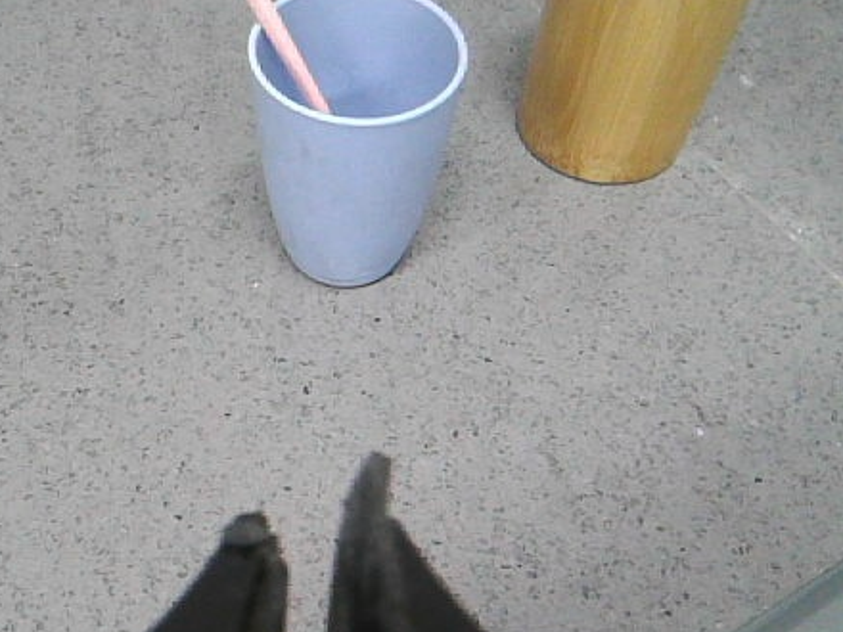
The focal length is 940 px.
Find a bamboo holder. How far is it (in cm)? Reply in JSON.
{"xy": [637, 31], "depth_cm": 38.2}
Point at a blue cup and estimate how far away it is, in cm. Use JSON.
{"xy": [351, 171], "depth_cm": 33.4}
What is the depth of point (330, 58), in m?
0.375
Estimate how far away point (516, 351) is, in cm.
39.3
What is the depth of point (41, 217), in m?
0.429
